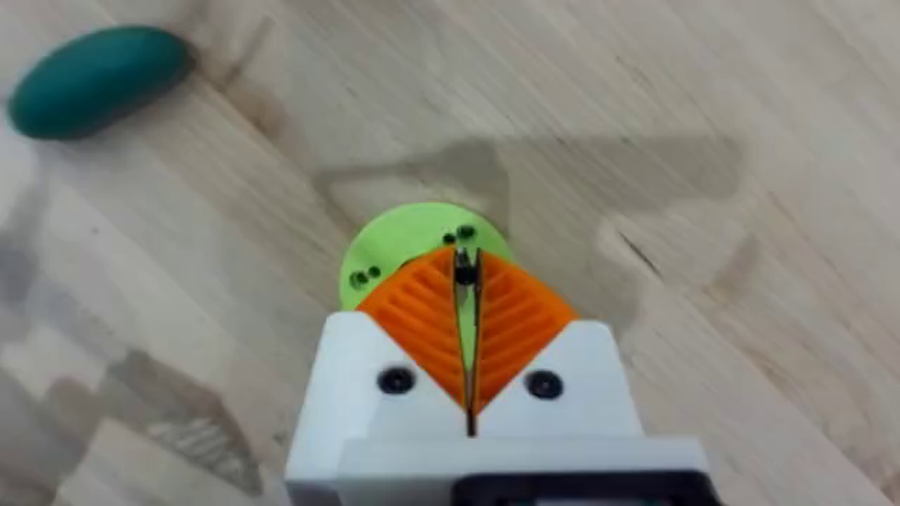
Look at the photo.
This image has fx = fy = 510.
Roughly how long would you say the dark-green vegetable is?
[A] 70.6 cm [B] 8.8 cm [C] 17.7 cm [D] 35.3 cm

B

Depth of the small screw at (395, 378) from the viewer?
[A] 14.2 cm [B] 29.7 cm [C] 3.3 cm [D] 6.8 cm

A

